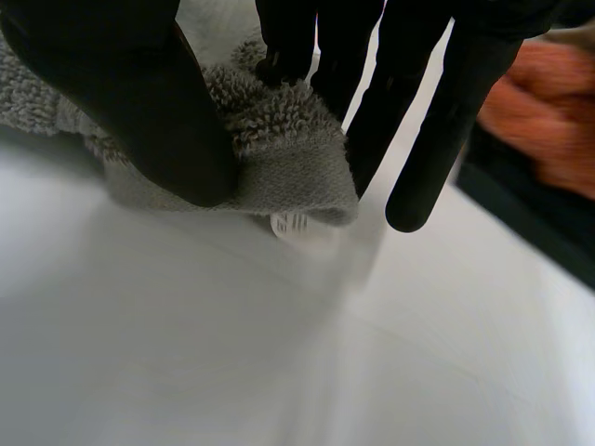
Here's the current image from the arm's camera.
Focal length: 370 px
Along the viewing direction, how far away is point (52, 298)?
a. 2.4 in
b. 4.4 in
b
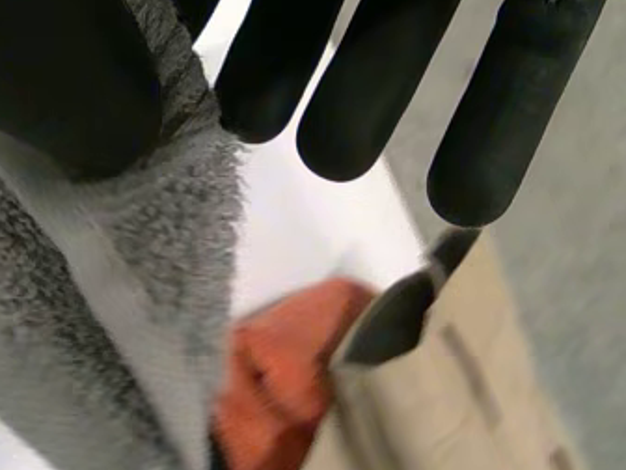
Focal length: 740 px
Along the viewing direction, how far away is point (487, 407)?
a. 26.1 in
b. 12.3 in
b
